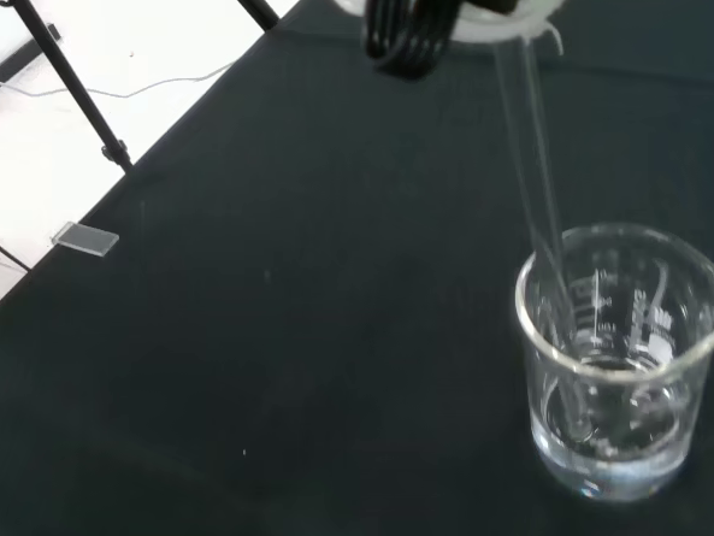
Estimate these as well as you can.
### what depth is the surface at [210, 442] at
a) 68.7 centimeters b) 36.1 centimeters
b

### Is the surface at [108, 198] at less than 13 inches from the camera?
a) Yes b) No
b

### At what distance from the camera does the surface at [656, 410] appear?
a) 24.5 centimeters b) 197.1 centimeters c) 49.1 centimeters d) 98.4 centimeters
a

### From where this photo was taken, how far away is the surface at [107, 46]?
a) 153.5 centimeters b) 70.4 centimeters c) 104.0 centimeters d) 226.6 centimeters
d

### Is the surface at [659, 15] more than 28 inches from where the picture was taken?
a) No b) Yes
a

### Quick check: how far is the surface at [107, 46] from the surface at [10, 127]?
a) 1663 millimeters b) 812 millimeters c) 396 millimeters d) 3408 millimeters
c

